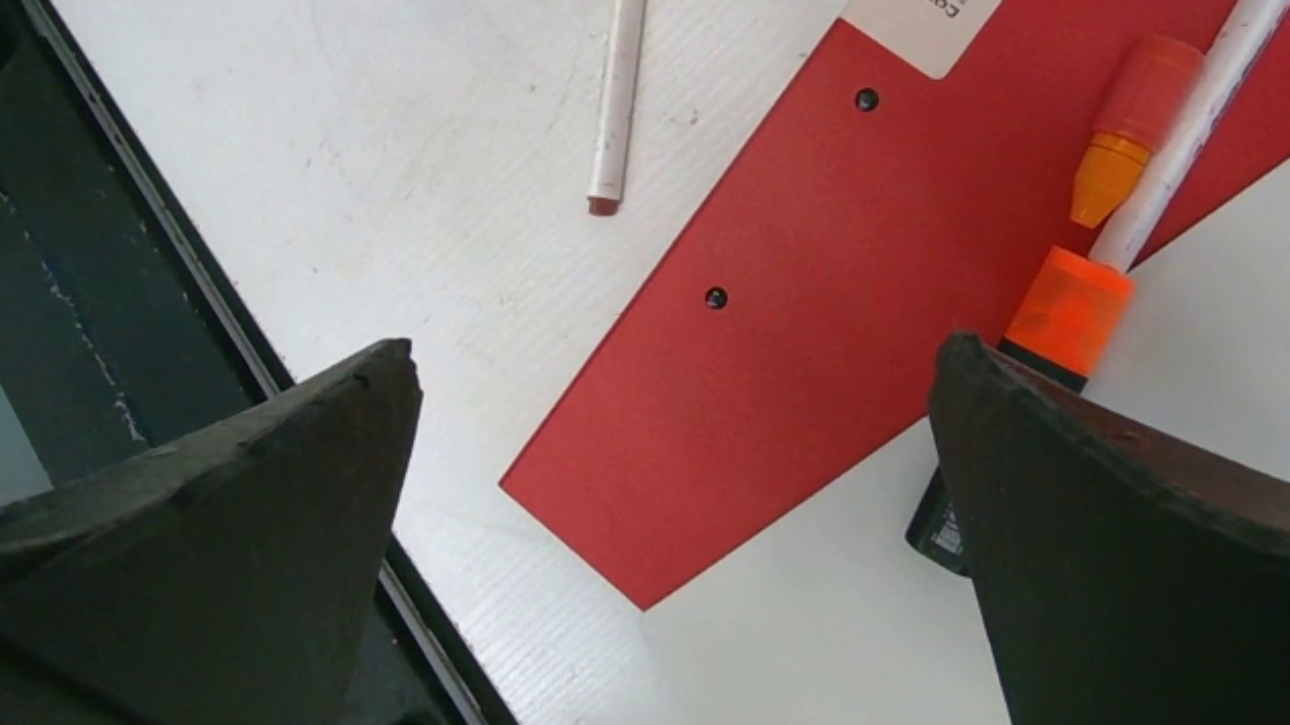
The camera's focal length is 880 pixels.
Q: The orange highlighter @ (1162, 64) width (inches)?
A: 0.7 inches.
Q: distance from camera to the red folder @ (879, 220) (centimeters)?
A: 29.6 centimeters.
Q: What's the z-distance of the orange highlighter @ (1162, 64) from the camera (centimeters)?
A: 25.5 centimeters.
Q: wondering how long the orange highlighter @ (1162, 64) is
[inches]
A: 2.3 inches.
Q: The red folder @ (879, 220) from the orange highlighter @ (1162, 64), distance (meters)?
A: 0.095 meters.
